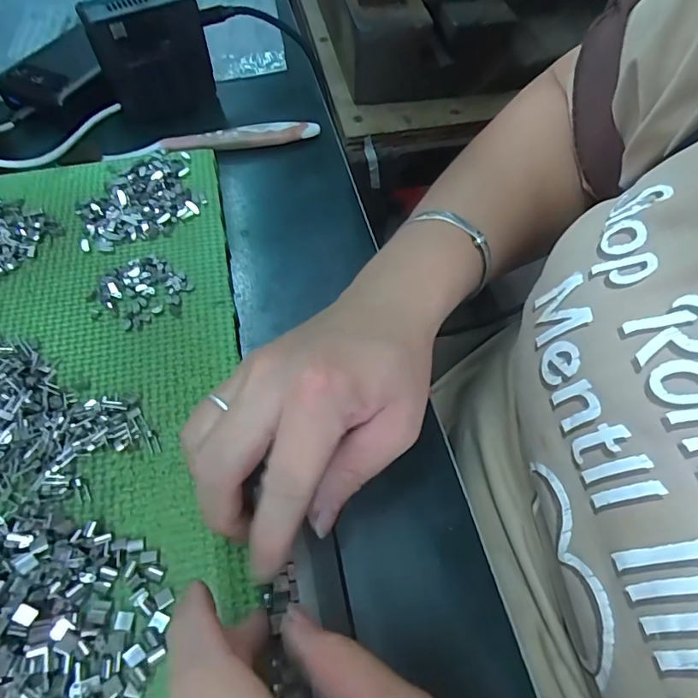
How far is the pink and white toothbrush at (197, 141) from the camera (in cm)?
34.7
